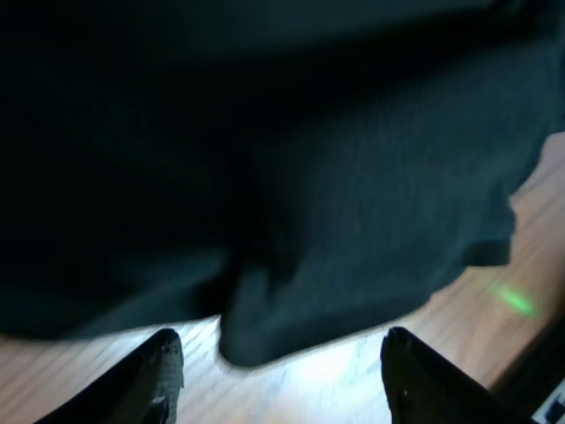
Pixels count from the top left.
How much distance separates the camera from pixel (518, 140)?
Answer: 0.140 m
Depth of pixel (380, 206) from the viewer?
Answer: 0.116 m
I want to know how far pixel (523, 317) is from the camera.
Answer: 0.282 m
